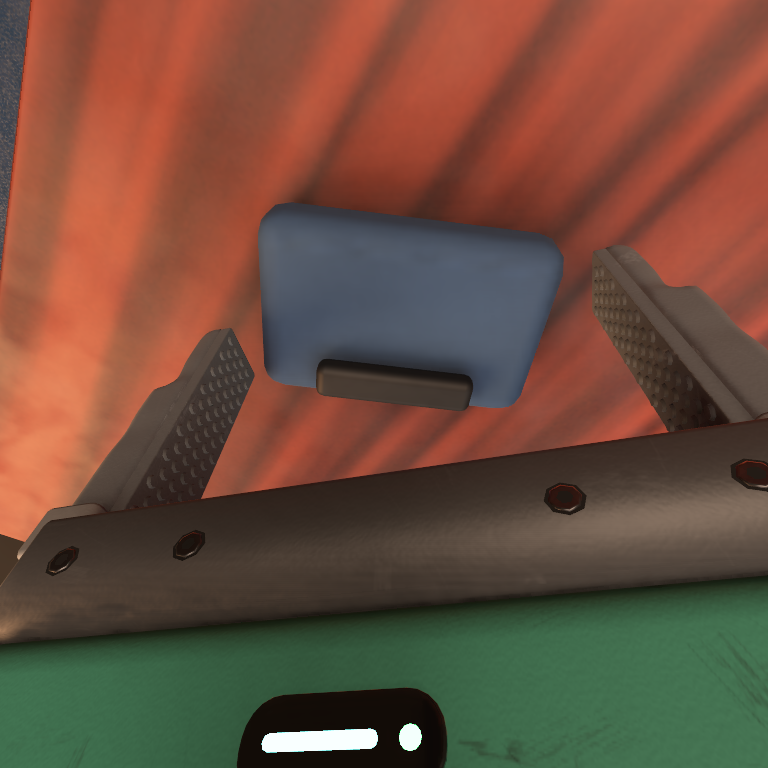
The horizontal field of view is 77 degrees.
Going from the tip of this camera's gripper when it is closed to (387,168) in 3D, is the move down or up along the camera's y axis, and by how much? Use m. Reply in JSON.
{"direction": "up", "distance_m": 0.043}

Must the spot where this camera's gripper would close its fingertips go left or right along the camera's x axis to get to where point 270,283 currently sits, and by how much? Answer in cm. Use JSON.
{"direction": "left", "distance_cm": 4.0}

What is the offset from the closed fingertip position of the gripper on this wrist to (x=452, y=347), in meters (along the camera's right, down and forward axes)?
(0.014, 0.009, -0.001)

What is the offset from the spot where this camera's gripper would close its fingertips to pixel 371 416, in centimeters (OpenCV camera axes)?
(-1.2, 3.4, 4.6)

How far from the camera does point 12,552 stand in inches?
49.96

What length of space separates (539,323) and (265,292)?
83 millimetres

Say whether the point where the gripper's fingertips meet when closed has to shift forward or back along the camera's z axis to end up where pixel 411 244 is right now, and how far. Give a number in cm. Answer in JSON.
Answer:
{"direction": "back", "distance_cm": 1.8}

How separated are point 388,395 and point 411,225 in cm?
5.2

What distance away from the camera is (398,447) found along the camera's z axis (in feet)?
0.678

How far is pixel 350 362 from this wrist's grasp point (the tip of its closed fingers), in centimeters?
2.2

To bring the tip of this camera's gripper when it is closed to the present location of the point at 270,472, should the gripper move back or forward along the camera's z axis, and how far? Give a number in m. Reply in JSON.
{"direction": "forward", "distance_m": 0.069}

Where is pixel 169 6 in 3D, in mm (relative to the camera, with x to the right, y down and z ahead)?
(-54, -95, 120)

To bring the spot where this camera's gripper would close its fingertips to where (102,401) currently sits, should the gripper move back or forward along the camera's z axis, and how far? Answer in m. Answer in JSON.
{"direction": "forward", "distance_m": 0.048}

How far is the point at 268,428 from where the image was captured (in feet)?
0.668

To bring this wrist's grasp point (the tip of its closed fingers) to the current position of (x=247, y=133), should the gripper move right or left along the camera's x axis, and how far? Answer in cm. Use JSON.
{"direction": "left", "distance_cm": 4.6}

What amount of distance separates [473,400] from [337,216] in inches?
2.90

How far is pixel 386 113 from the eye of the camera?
132mm

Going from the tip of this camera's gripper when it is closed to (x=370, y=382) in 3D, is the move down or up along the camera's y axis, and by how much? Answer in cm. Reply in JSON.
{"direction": "down", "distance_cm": 2.0}

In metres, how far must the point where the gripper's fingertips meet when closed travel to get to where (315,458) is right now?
0.090

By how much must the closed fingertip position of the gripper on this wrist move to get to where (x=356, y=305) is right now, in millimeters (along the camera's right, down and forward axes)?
(-15, -3, -8)
